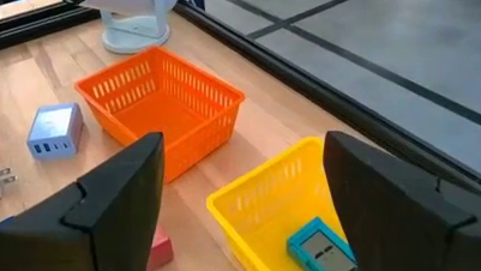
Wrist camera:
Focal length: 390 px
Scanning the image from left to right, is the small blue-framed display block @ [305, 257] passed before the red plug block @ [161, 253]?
No.
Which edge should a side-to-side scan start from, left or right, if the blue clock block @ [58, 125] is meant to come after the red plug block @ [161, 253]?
Right.
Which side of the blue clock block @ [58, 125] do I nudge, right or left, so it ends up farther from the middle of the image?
Right.
